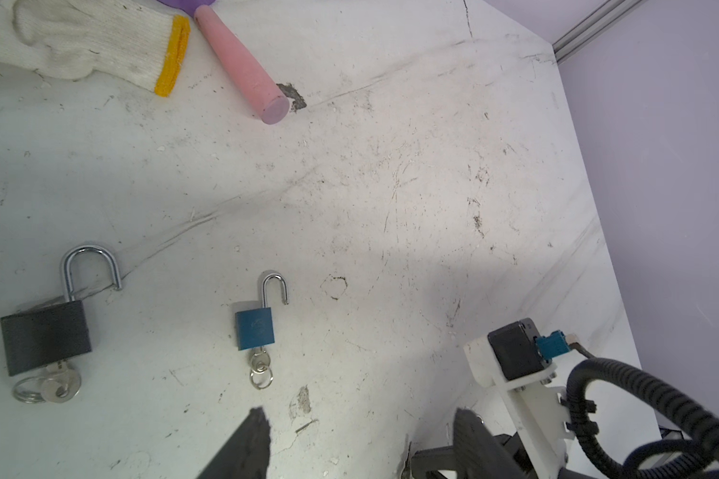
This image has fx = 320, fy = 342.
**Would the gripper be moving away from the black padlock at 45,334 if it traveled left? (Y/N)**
N.

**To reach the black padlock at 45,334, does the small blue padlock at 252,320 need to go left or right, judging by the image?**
Left.

